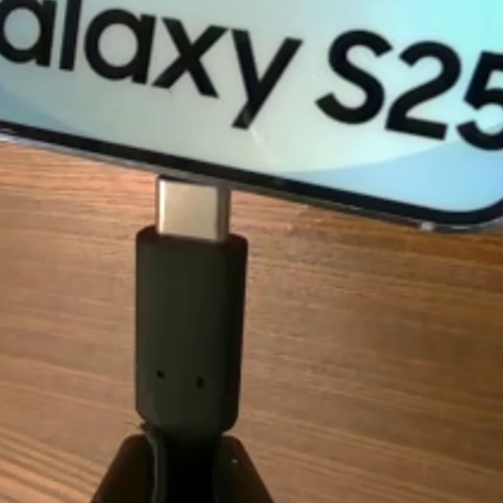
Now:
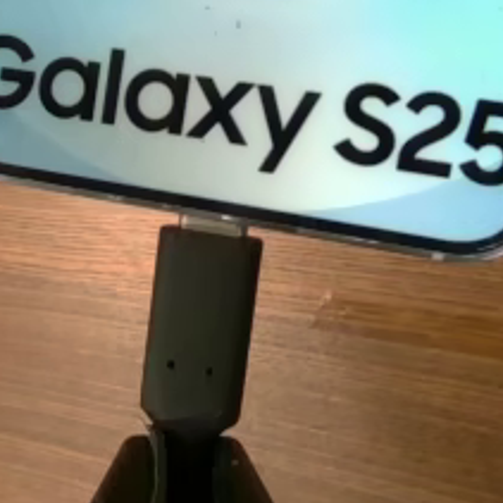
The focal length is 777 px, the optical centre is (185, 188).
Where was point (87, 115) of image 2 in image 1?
moved
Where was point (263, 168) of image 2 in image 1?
moved
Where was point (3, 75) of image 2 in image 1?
moved
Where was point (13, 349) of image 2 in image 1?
out of view
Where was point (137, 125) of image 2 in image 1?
moved
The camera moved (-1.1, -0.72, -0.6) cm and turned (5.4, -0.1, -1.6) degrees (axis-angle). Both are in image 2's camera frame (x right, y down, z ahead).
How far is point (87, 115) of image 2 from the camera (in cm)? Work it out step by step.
Match in image 1: it moved, so can't triangulate
Depth by eye: about 9.1 cm
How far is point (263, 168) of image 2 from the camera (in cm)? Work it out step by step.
Match in image 1: it moved, so can't triangulate
Depth by eye: about 8.7 cm
